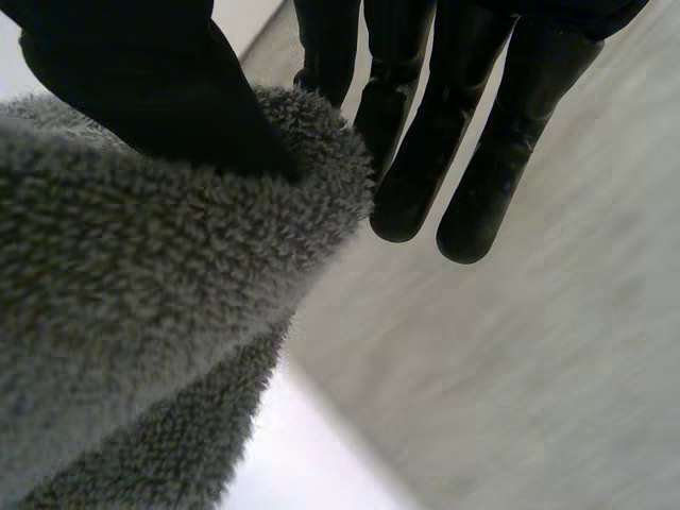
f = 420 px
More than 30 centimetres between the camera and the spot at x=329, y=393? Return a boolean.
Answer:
true
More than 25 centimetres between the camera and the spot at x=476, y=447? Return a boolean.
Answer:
true
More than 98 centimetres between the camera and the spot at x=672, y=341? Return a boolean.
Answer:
false
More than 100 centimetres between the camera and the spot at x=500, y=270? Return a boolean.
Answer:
false
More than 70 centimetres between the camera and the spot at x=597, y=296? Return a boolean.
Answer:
false
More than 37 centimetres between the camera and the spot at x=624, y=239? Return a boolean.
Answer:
true
